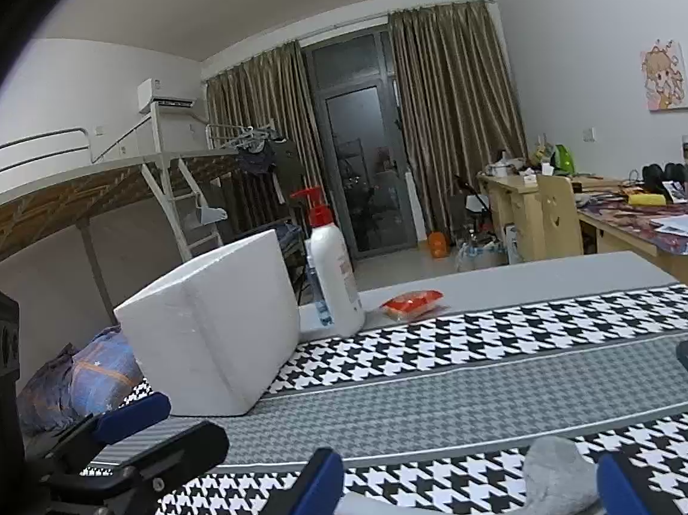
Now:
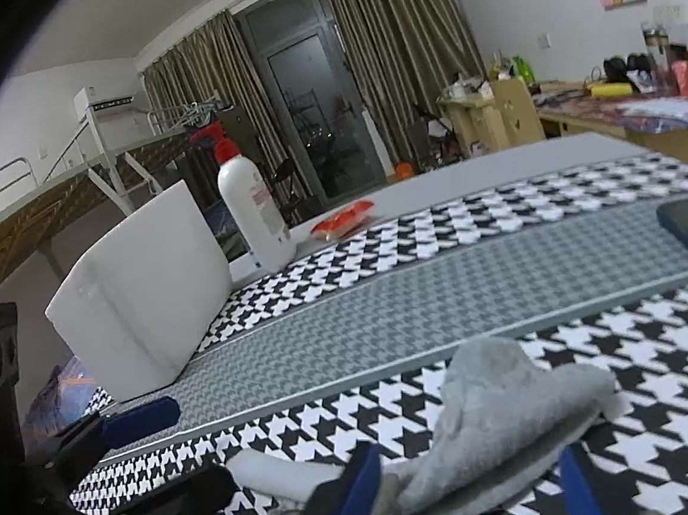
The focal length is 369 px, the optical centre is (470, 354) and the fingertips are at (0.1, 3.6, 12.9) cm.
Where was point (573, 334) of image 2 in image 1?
[608, 440]
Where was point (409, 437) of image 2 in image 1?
[494, 499]
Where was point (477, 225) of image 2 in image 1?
[535, 336]
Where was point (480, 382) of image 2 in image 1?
[554, 468]
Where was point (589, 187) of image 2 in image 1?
[625, 314]
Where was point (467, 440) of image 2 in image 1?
[551, 502]
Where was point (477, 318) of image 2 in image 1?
[540, 419]
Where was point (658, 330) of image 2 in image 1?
[666, 442]
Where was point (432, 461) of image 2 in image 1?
[529, 513]
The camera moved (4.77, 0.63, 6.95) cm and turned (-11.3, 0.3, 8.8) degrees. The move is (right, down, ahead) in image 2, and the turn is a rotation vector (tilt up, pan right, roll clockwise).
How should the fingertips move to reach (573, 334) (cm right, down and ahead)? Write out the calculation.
In image 1: (608, 440)
Lens distortion: too large to triangulate
Depth ≈ 16.4 cm
Right of the camera = (x − centre x) × depth ÷ focal length = (573 − 470) × 16.4 ÷ 369 = 4.6 cm
Down from the camera = (y − centre y) × depth ÷ focal length = (334 − 354) × 16.4 ÷ 369 = -0.9 cm
Offset = (right, down, depth) − fingertips = (4.6, -0.9, 16.4) − (0.1, 3.6, 12.9) = (4.5, -4.5, 3.5) cm
Is that point where the fingertips would close? no
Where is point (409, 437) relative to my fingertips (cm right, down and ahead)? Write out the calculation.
In image 1: (494, 499)
Lens distortion: small
Without the rotation = (494, 499) rotated by (11.3, -0.3, -8.8) degrees = (506, 415)
Parallax in x = 506 − 409 = 97 px
Pixels from centre = 506 − 470 = 36 px
Depth = (focal length × move right − pixels from centre × move ahead) ÷ parallax = (369 × 4.77 − 36 × 6.95) ÷ 97 = (1760.13 − 250.2) ÷ 97 = 1509.93 ÷ 97 = 15.6 cm
Right of the camera = (x − centre x) × depth ÷ focal length = (409 − 470) × 15.6 ÷ 369 = -2.6 cm
Down from the camera = (y − centre y) × depth ÷ focal length = (437 − 354) × 15.6 ÷ 369 = 3.5 cm
Offset = (right, down, depth) − fingertips = (-2.6, 3.5, 15.6) − (0.1, 3.6, 12.9) = (-2.7, -0.1, 2.7) cm
Is that point where the fingertips would close? no
